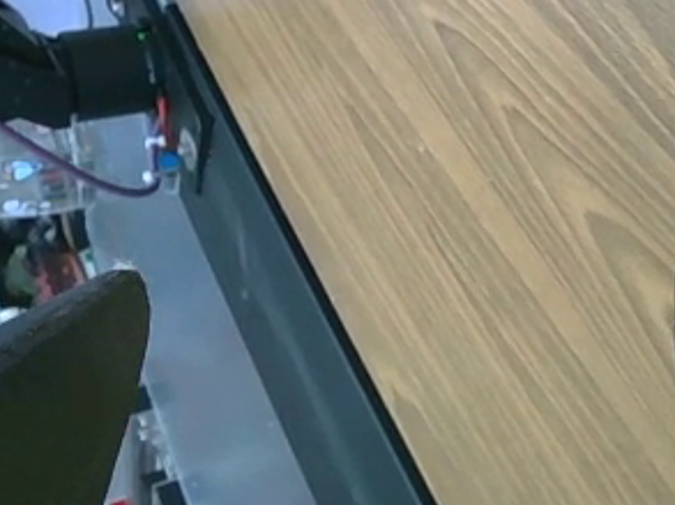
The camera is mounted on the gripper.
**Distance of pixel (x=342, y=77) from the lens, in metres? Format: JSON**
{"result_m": 0.376}

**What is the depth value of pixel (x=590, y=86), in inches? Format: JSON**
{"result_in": 9.1}

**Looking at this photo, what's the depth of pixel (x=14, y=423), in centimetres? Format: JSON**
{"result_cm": 11.0}

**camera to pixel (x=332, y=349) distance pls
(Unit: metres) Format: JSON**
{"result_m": 0.467}

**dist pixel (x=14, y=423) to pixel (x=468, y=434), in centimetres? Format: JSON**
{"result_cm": 25.8}

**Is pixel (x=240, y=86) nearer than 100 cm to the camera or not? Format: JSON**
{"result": true}

